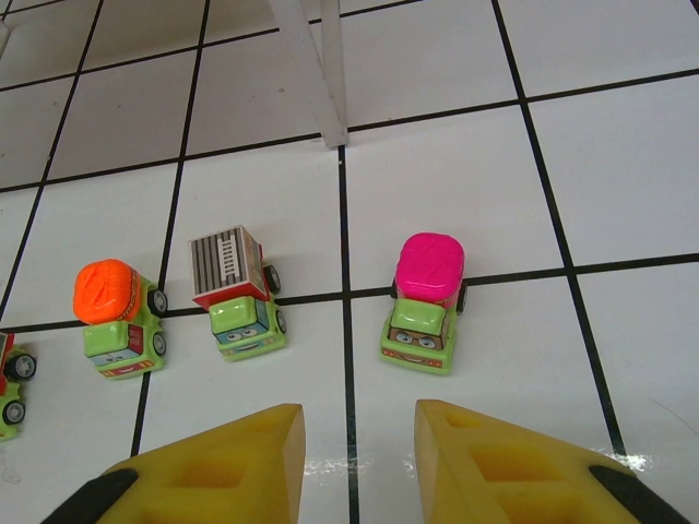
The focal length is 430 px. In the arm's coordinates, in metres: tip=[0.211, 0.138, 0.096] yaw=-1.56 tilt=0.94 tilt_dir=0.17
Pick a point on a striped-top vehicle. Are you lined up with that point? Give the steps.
Striped-top vehicle: at (236, 284)
Where the gripper would land, going straight down: (405, 450)
Offset right in the image ≈ -0.060 m
Offset up in the image ≈ 0.062 m
Image right, in the arm's axes = (cos(yaw), sin(yaw)) = (cos(-1.56), sin(-1.56)) = (0.011, -1.000)
Image up, in the arm's axes = (-sin(yaw), cos(yaw)) = (1.000, 0.011)
Move = offset right * image right + offset up * image up = -0.060 * (0.011, -1.000) + 0.062 * (1.000, 0.011) = (0.061, 0.061) m
Target = tip + move = (0.211, 0.138) + (0.061, 0.061) = (0.272, 0.199) m
Length of the move = sqrt(0.061^2 + 0.061^2) = 0.086 m
Lined up (within 0.02 m)? 0.086 >= 0.02, so no
